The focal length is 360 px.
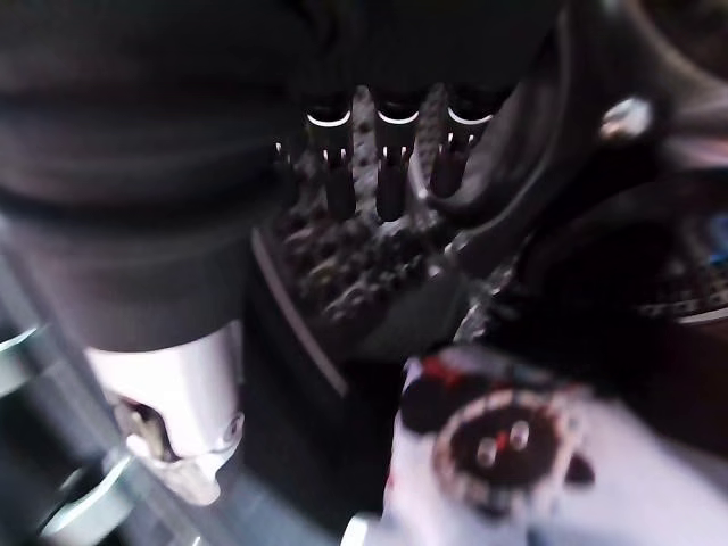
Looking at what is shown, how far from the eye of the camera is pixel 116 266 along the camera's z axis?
65 millimetres

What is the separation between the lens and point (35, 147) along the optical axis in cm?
4.9

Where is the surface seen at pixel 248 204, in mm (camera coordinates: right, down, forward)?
(-18, -16, 67)

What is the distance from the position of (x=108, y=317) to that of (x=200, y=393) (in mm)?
29

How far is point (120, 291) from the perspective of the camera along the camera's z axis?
7.0cm

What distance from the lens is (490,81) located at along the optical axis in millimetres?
67

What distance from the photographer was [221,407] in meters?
0.10

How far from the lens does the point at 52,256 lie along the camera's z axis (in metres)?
0.06

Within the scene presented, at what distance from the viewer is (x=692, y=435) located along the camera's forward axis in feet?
0.48

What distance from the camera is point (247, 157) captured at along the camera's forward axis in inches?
2.38

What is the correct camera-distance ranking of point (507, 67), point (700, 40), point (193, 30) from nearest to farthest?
point (193, 30)
point (507, 67)
point (700, 40)

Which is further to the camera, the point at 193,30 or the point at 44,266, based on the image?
the point at 44,266

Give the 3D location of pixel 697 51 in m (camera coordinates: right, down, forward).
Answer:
(0.190, -0.129, 0.189)

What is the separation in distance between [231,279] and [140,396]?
0.131 feet

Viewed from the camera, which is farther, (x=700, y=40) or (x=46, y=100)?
(x=700, y=40)

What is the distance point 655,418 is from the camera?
15.6 cm

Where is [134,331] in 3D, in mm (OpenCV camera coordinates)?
(-46, 9, 78)

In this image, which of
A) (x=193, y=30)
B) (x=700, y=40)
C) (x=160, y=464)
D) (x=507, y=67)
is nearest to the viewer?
(x=193, y=30)

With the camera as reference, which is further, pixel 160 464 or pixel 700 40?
pixel 700 40

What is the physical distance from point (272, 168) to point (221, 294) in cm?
3.0

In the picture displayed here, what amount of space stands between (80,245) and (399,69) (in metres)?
0.06

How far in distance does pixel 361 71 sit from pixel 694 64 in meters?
0.25
